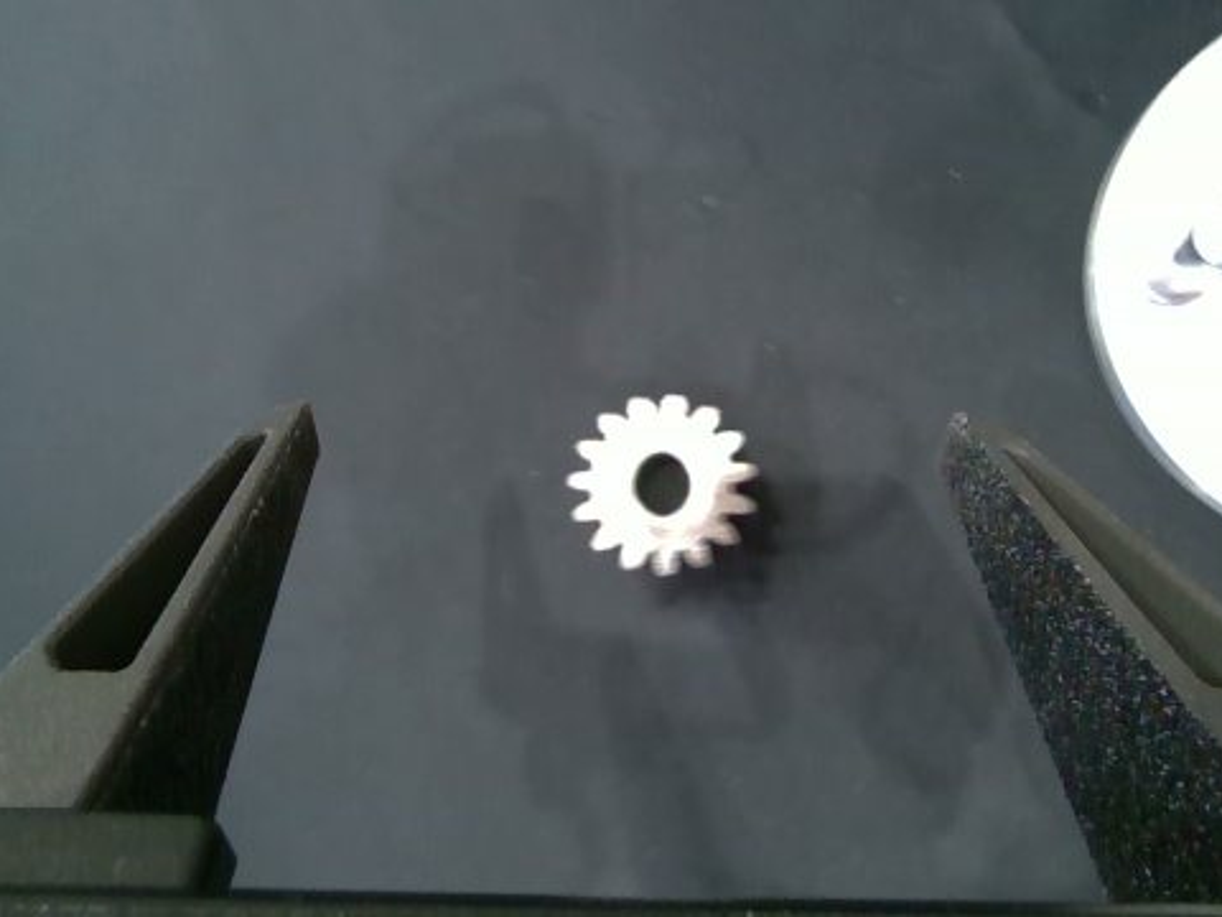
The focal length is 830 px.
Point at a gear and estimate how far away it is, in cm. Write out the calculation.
Pixel: (670, 431)
Endpoints: (661, 398), (661, 574)
Size in pixels = 574 − 398 = 176 px
Real size ≈ 4.2 cm
Distance = focal length × real size / size in pixels = 830 × 4.2 / 176 = 19.8 cm
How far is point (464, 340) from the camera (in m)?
0.23
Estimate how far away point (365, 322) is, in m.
0.23
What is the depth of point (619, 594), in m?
0.22
